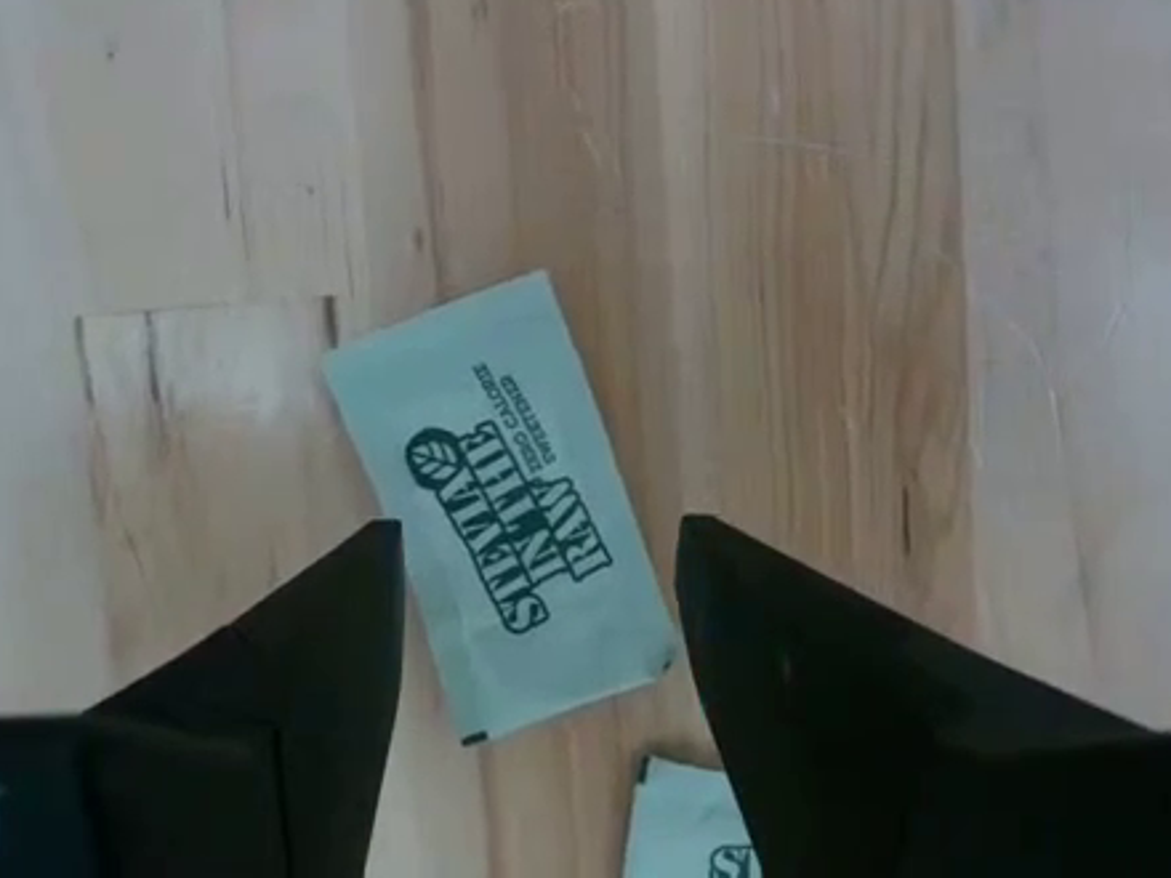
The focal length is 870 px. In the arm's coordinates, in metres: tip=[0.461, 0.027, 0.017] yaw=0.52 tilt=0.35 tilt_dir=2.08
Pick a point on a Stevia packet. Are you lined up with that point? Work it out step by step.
Stevia packet: pixel (499, 506)
Spot straight below the gripper: (541, 538)
Error right in the picture ≈ -0.006 m
Error up in the picture ≈ 0.005 m
Picture right, in the arm's axes = (cos(yaw), sin(yaw)) = (cos(0.52), sin(0.52)) = (0.868, 0.497)
Picture up, in the arm's axes = (-sin(yaw), cos(yaw)) = (-0.497, 0.868)
Move = error right * picture right + error up * picture up = -0.006 * (0.868, 0.497) + 0.005 * (-0.497, 0.868) = (-0.008, 0.001) m
Target = tip + move = (0.461, 0.027) + (-0.008, 0.001) = (0.453, 0.028) m
Length of the move = sqrt((-0.008)^2 + 0.001^2) = 0.008 m
Lined up (within 0.02 m)? 0.008 < 0.02, so yes
